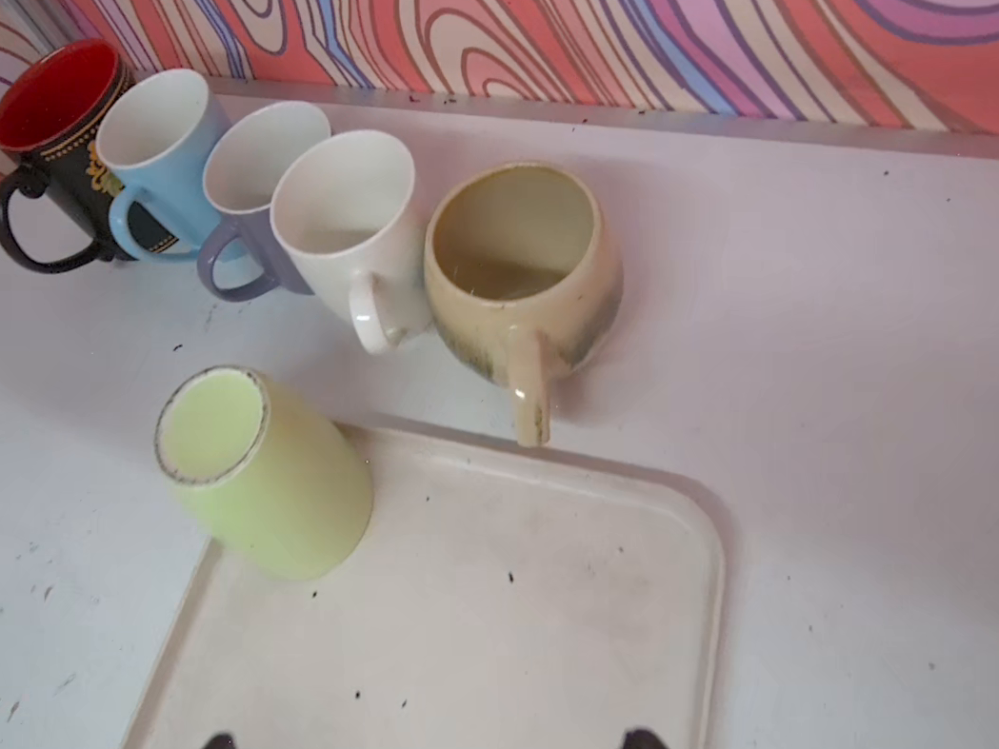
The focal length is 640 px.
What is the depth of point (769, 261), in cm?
36.3
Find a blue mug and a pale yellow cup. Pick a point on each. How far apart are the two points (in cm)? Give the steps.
Blue mug: pixel (161, 160), depth ≈ 39.4 cm
Pale yellow cup: pixel (262, 469), depth ≈ 28.0 cm
Gap across the image ≈ 19.0 cm
Depth gap = 39.4 − 28.0 = 11.4 cm
Distance = √(gap across the image² + depth gap²) = √(19.0² + 11.4²) = 22.2 cm
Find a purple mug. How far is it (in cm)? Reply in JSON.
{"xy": [262, 145], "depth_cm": 41.8}
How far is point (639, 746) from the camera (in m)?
0.089
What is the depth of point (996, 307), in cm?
31.6
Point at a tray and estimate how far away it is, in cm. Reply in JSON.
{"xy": [428, 692], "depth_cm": 31.2}
